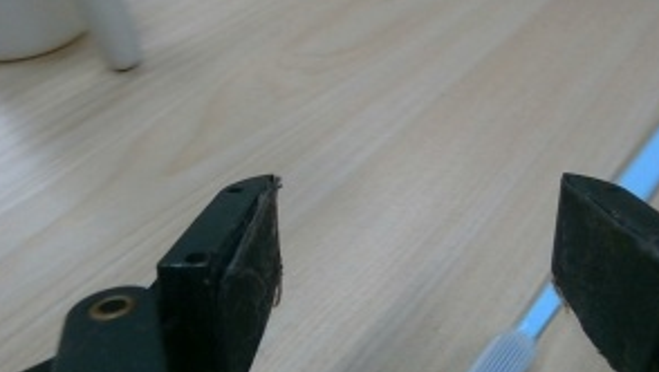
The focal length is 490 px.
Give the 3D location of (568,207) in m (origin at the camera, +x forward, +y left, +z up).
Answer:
(0.091, -0.047, -0.004)

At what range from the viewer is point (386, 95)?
0.217 metres

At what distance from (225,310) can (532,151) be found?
16.0 centimetres

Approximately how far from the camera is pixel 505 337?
0.475 feet

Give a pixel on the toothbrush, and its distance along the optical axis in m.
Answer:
(541, 312), 0.150 m

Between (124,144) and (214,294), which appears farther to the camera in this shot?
(124,144)

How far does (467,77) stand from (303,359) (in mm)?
149

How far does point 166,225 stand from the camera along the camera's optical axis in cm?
17.6

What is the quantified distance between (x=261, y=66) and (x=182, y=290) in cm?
17.7

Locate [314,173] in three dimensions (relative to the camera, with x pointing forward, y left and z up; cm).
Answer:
(18.9, 0.5, 0.5)

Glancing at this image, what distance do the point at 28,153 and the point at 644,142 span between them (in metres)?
0.252

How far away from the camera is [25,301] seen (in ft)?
0.523

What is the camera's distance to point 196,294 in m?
0.070

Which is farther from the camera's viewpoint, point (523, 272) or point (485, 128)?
point (485, 128)

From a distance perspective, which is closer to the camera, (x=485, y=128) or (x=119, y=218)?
(x=119, y=218)

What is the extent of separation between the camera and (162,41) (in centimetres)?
24.5

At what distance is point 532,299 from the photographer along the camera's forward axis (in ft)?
0.503

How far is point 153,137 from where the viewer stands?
0.665 feet
